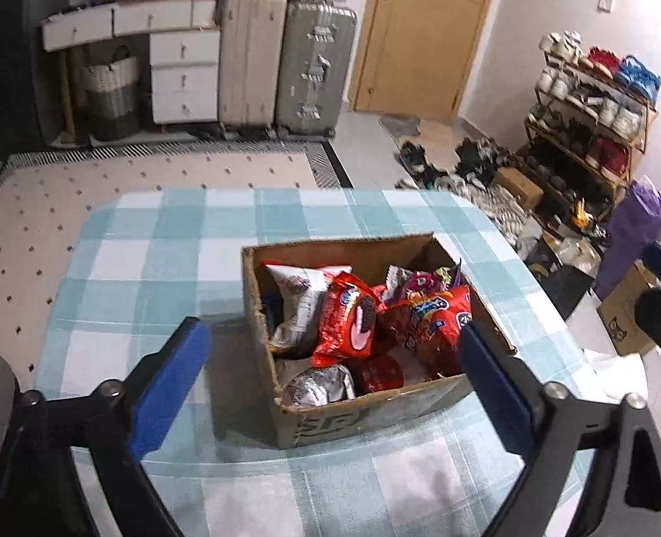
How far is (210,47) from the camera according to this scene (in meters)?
1.37

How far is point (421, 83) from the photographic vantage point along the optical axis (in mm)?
2242

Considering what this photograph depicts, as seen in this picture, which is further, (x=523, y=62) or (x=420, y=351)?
(x=523, y=62)

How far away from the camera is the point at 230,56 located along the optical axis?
144.1 cm

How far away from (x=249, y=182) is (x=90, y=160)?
1010 millimetres

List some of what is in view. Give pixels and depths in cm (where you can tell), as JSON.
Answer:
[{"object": "white bag", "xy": [297, 295], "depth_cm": 31.5}, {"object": "open cardboard box", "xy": [342, 419], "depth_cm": 24.5}, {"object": "shoe rack", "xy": [595, 120], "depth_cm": 112.4}, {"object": "cardboard carton", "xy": [621, 316]}, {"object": "red cookie packet", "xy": [350, 327], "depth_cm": 28.8}, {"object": "silver packet", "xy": [321, 388], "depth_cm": 28.9}]

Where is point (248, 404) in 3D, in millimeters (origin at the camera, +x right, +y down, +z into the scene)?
(-89, 151, 326)

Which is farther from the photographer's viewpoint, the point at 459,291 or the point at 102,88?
the point at 102,88

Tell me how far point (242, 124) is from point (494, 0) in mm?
2278

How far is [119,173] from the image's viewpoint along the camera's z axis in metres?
1.40

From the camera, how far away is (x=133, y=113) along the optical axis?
1561 mm

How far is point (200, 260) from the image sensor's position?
45.3cm

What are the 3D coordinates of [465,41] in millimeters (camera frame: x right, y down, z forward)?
(1113, -1808, 1988)

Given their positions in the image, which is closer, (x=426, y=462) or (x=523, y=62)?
(x=426, y=462)

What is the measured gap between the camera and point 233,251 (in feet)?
1.57

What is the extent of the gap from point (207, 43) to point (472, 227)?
1.63 metres

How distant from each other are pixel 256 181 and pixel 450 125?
188.6 centimetres

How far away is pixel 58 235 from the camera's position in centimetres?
103.2
